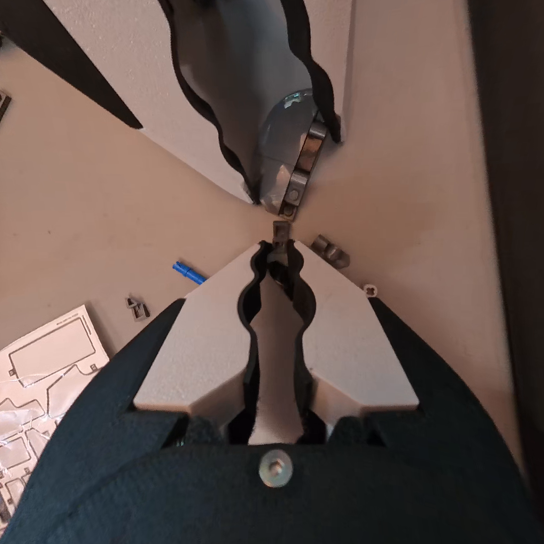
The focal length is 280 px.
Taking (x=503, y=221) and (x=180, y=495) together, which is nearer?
(x=180, y=495)

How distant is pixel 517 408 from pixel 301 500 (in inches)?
6.42

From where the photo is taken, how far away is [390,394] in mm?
64

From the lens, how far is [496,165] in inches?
5.13

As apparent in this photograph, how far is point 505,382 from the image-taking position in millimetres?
144

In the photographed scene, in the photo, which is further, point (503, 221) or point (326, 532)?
point (503, 221)

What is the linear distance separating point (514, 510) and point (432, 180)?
134 mm

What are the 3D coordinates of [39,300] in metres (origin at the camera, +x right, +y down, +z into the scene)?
(-0.144, 0.018, 0.179)

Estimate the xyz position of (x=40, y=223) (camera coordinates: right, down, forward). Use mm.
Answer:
(-140, -29, 174)

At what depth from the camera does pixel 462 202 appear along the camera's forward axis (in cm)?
13.9

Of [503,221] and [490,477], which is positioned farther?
[503,221]

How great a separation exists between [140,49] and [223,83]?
7.9cm

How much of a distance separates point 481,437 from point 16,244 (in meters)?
0.239

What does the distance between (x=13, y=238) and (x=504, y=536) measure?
24.4 centimetres

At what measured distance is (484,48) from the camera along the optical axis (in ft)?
0.414

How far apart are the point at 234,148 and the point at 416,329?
0.138m

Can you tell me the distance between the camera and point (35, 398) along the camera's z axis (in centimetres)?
18.1

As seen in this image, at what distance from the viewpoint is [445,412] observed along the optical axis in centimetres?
6.0

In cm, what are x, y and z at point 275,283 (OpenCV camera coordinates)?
(0.3, 0.6, 15.7)

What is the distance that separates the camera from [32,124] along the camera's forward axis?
16.8 centimetres

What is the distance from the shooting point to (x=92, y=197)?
16.7 cm
